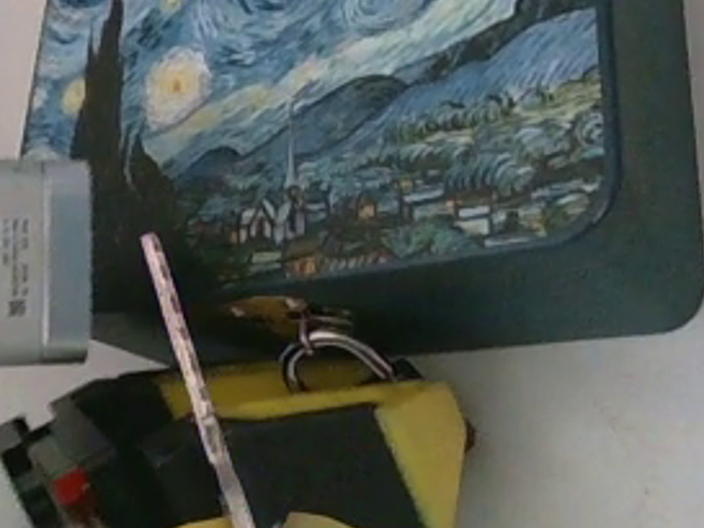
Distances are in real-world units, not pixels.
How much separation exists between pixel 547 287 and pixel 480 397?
0.065m

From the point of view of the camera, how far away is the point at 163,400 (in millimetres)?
253

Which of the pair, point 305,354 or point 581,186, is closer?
point 581,186

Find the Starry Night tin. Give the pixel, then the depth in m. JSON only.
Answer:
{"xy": [357, 37], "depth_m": 0.233}

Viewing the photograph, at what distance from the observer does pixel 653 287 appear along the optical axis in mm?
223

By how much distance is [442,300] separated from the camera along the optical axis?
22.8 cm

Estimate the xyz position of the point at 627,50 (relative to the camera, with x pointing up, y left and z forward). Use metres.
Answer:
(0.043, -0.055, 0.206)

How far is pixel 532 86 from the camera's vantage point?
0.672ft

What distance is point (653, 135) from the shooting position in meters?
0.217

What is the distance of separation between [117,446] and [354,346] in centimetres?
6.9

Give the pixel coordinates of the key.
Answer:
(197, 372)

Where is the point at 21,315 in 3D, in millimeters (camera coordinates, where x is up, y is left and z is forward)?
(-10, 65, 194)

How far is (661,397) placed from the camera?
0.817ft

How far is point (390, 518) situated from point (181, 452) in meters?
0.045

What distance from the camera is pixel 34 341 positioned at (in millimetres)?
195

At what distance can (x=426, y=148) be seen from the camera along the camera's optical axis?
214 mm

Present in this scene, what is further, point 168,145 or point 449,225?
point 168,145

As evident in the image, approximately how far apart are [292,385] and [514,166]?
85mm
